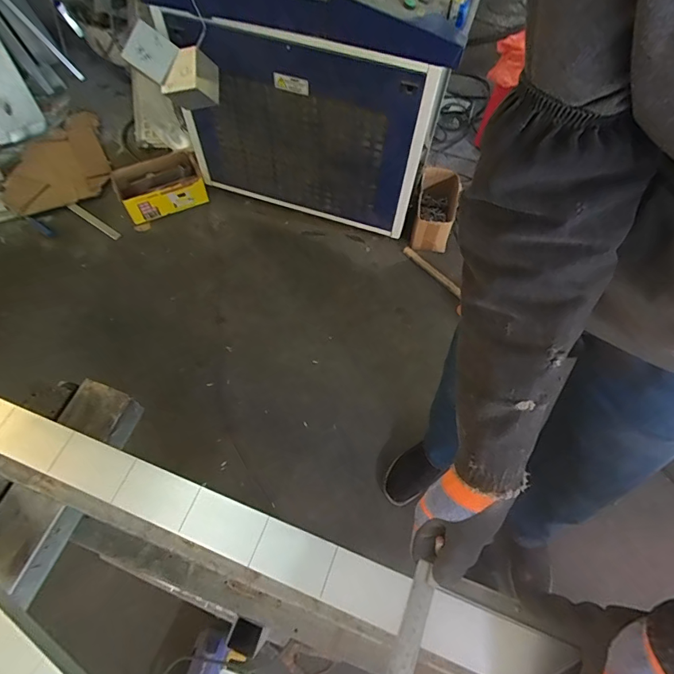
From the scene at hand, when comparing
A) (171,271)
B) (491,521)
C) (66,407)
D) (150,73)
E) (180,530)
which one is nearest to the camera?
(491,521)

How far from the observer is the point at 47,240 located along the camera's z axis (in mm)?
1422

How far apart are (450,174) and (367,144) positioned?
0.50 meters

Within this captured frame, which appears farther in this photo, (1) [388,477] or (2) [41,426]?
(1) [388,477]

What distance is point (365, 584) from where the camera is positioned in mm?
411

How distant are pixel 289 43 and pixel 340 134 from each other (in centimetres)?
23.5

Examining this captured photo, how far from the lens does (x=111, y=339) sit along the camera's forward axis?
1.28 metres

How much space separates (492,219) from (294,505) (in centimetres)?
96.2

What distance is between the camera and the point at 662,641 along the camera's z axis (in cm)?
32.4

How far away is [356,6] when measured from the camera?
0.91 meters

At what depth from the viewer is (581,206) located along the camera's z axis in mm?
297

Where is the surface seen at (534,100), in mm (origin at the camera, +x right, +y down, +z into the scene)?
(134, -160, 284)

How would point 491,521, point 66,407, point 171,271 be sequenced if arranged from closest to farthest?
point 491,521
point 66,407
point 171,271

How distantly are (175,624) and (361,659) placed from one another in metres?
0.67

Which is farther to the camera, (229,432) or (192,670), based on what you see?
(229,432)

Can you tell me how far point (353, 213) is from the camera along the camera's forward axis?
1.40 m

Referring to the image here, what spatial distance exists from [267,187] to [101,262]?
615mm

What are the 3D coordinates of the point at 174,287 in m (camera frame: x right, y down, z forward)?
(-0.531, -0.162, 1.374)

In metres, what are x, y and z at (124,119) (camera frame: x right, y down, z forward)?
(-0.998, -1.022, 1.975)

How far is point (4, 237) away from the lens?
1.45m

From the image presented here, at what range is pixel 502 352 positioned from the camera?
0.35 metres

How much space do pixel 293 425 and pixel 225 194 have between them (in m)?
0.89

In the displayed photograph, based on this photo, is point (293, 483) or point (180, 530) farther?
point (293, 483)
